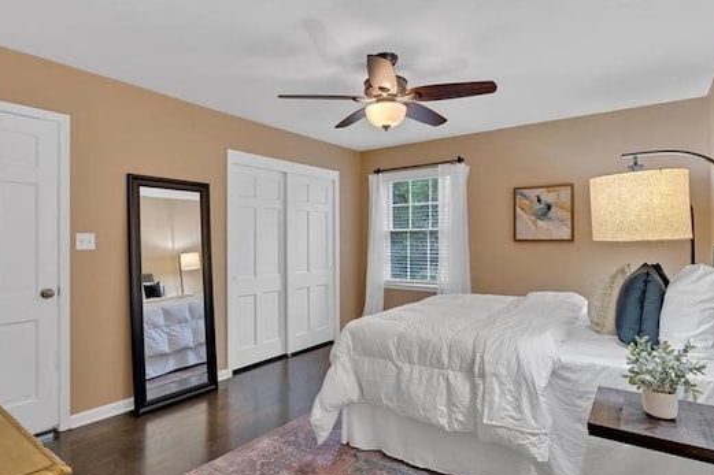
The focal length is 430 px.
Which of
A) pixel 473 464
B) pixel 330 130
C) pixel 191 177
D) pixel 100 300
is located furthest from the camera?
pixel 330 130

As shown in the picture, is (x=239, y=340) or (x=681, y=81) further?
(x=239, y=340)

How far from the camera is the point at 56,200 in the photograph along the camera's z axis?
9.58 ft

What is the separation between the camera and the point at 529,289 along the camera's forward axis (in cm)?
443

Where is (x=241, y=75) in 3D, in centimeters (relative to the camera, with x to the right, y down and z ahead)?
(-84, -118, 320)

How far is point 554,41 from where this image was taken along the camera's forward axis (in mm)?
2679

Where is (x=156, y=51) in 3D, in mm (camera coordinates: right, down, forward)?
(-1282, -1190, 2810)

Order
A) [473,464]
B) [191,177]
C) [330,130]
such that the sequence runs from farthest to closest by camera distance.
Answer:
[330,130], [191,177], [473,464]

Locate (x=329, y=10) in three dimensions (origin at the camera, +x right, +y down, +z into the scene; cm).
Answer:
(-14, -119, 231)

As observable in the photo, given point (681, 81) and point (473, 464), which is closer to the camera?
point (473, 464)

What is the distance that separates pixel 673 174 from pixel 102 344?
12.2 ft

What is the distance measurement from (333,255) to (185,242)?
2070 mm

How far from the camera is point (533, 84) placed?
132 inches

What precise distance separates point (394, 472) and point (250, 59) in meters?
2.74

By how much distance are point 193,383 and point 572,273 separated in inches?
145

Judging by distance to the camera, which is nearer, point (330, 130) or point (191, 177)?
point (191, 177)

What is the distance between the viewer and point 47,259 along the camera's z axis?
9.43 ft

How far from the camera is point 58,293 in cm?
291

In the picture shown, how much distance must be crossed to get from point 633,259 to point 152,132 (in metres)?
4.35

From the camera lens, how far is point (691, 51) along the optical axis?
9.27 feet

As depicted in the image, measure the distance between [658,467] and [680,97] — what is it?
3282 mm

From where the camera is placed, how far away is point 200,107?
387 cm

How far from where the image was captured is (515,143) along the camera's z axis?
4538 mm
